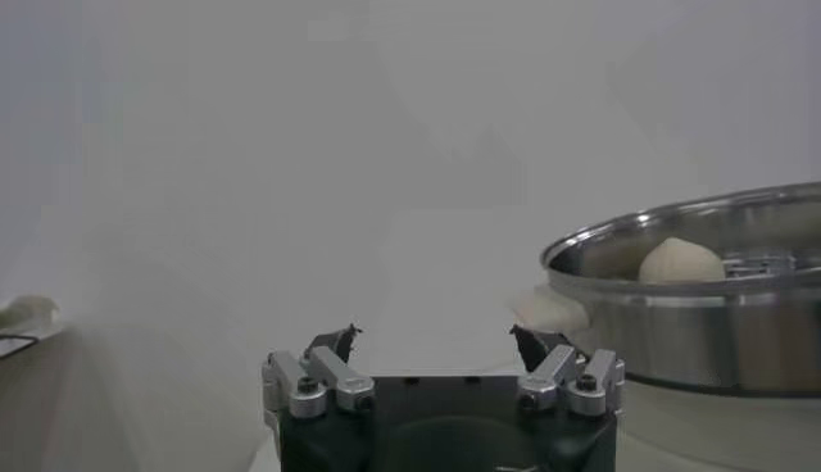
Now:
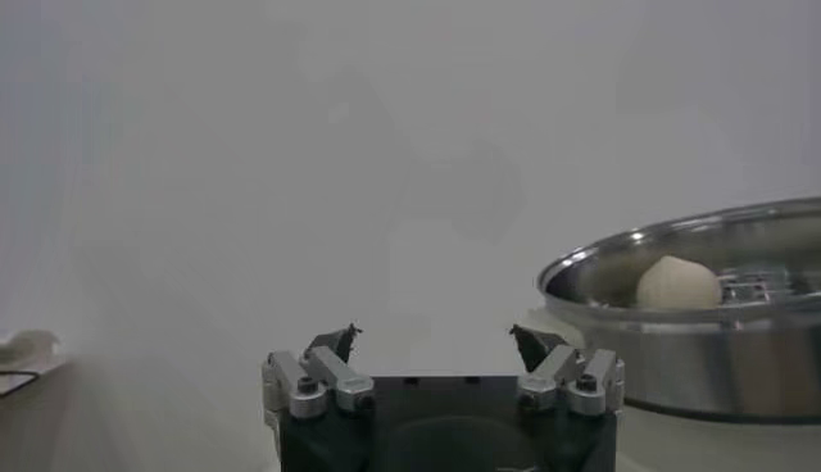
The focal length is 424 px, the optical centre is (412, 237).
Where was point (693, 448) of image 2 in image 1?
[691, 422]
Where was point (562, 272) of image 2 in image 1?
[566, 251]
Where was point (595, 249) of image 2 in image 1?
[600, 229]
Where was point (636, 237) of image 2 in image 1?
[642, 219]
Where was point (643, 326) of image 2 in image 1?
[647, 299]
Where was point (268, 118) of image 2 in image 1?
[273, 89]
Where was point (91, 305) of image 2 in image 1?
[91, 273]
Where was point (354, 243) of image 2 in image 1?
[356, 218]
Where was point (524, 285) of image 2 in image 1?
[525, 264]
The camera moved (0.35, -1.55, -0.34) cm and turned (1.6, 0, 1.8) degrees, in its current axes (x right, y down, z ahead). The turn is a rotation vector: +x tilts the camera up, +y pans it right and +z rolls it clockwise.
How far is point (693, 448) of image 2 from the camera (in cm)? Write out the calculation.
In image 1: (691, 422)
Lens distortion: small
Corrected for the turn = (691, 422) rotated by (-1.6, 0, -1.8) degrees = (700, 427)
Disparity in y = 427 - 448 = -21 px
Pixels from centre = 427 - 237 = 190 px
Depth = (focal length * move down - pixels from centre * move ahead) / disparity = (424 * (-1.55) - 190 * (-0.34)) / (-21) = (-657.2 - (-64.6)) / (-21) = -592.6 / (-21) = 28.2 cm
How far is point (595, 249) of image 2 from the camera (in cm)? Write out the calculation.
In image 1: (600, 229)
Lens distortion: small
Corrected for the turn = (600, 229) rotated by (-1.6, 0, -1.8) degrees = (600, 235)
Disparity in y = 235 - 249 = -14 px
Pixels from centre = 235 - 237 = -2 px
Depth = (focal length * move down - pixels from centre * move ahead) / disparity = (424 * (-1.55) - (-2) * (-0.34)) / (-14) = (-657.2 - 0.68) / (-14) = -657.88 / (-14) = 47.0 cm
